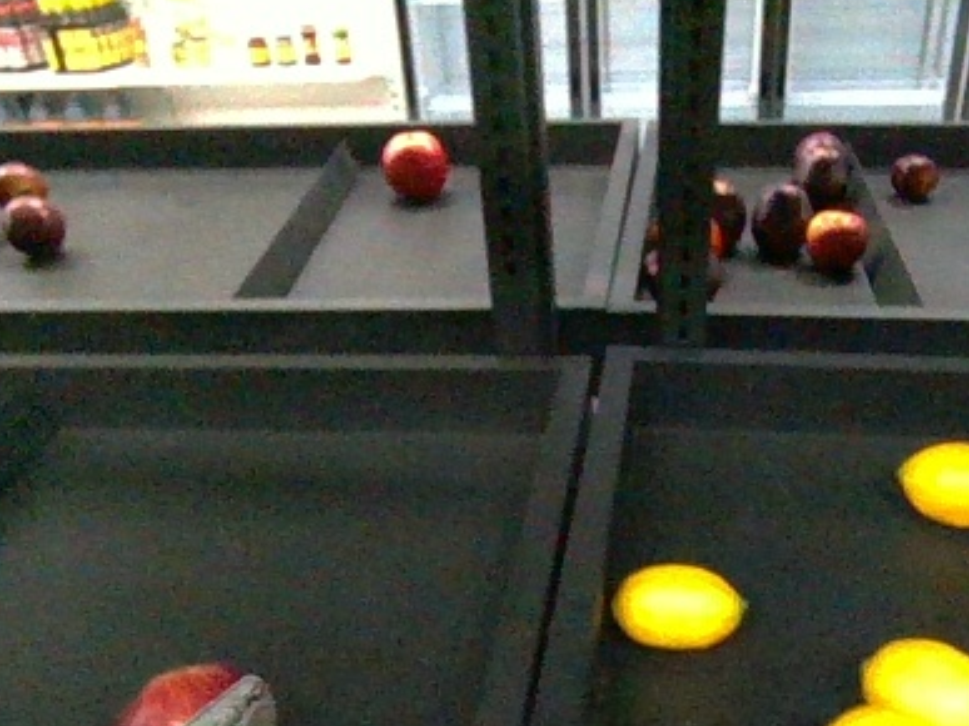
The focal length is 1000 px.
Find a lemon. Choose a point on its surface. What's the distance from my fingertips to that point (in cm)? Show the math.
Where the fingertips would meet: pixel (679, 721), depth ≈ 10.0 cm
Lemon: pixel (960, 484), depth ≈ 78.3 cm
Forward = object depth - fingertip depth = 78.3 - 10.0 = 68.3 cm
Right of the fingertips ≈ 27.4 cm
Down from the fingertips ≈ -3.3 cm
Distance = √(forward² + right² + down²) = √(68.3² + 27.4² + (-3.3)²) = 73.7 cm
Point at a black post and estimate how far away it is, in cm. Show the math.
Position in the image: (509, 224)
Edges: (477, 122), (544, 116)
Size in the image = √((544 - 477)² + (122 - 116)²) = 67 px
True size ≈ 5.3 cm
Depth = focal length × true size / size in the image = 1000 × 5.3 / 67 = 79.1 cm
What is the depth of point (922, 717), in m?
0.58
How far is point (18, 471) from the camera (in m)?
0.89
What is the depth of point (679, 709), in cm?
63.6
